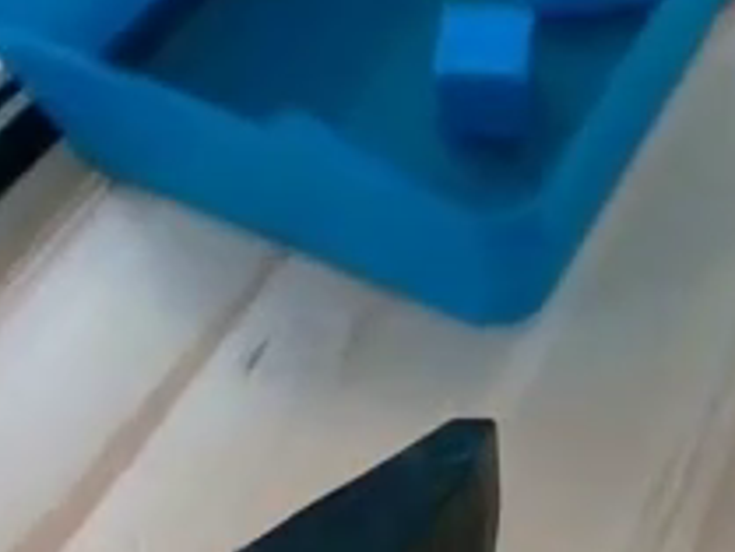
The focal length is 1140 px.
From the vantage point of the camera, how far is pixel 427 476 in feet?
0.30

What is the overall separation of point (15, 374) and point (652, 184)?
199 mm

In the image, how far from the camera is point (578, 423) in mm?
321

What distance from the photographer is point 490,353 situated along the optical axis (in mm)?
339

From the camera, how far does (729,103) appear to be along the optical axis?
38.1 cm

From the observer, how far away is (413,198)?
0.29 m

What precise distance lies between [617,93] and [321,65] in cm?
13.1

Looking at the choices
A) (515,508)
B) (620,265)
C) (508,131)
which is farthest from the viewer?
(508,131)

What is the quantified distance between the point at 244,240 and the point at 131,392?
0.06m

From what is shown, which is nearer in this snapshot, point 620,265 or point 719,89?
point 620,265

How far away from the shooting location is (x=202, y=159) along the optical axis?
347mm

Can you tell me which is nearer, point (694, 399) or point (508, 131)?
point (694, 399)

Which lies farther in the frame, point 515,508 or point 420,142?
point 420,142

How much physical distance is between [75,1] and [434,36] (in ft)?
0.38

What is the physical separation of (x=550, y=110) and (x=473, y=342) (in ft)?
0.31

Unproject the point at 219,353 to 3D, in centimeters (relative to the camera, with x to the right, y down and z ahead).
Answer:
(-4.0, 2.3, 35.5)

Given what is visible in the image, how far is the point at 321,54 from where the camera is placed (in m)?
0.42

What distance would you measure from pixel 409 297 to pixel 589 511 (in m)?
0.09

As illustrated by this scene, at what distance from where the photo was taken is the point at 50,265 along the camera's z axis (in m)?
0.38

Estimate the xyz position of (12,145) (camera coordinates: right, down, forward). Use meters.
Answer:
(-0.108, -0.042, 0.403)

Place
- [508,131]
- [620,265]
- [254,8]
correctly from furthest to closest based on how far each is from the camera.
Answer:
1. [254,8]
2. [508,131]
3. [620,265]

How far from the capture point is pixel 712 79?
389mm

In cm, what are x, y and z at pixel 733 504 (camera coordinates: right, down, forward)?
(9.9, 6.3, 29.8)
